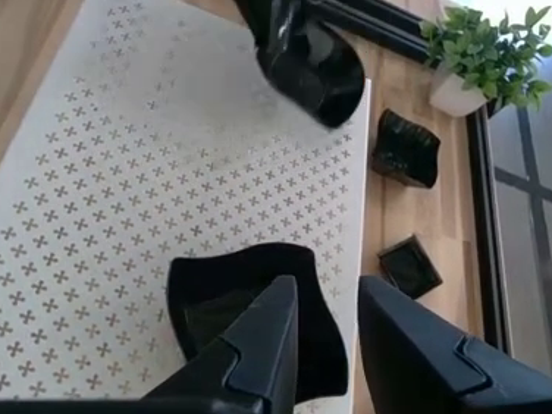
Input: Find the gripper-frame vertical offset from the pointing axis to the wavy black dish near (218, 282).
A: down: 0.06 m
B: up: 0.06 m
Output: A
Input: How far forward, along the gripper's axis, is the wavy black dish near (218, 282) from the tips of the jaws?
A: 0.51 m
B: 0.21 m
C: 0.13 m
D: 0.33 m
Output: C
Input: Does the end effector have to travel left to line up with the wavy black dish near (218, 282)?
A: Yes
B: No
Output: A
